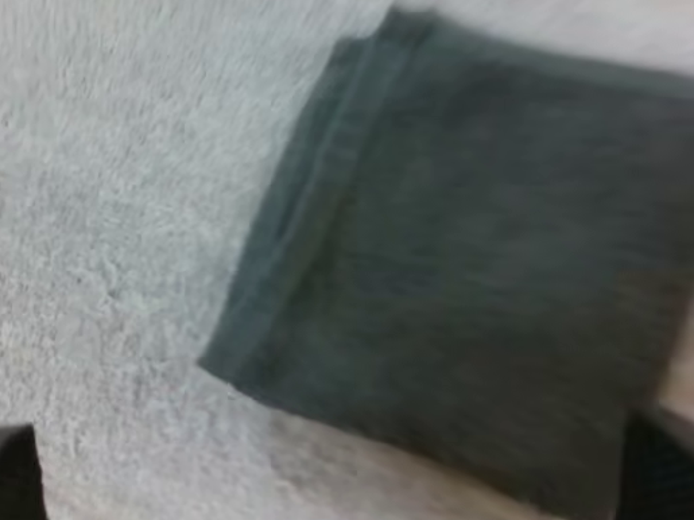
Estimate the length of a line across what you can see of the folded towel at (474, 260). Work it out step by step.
True size ≈ 14.5 cm
Edges: (402, 448), (554, 54)
Size in the image = √((554 − 402)² + (448 − 54)²) = 422 px
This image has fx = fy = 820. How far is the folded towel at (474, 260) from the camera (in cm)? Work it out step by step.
Distance from the camera = focal length × true size ÷ size in the image = 820 × 14.5 ÷ 422 = 28.2 cm
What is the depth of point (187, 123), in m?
0.320
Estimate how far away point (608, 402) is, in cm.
26.7
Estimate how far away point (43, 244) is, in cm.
33.0
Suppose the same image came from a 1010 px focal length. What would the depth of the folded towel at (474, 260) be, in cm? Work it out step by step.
Distance from the camera = focal length × true size ÷ size in the image = 1010 × 14.5 ÷ 422 = 34.7 cm
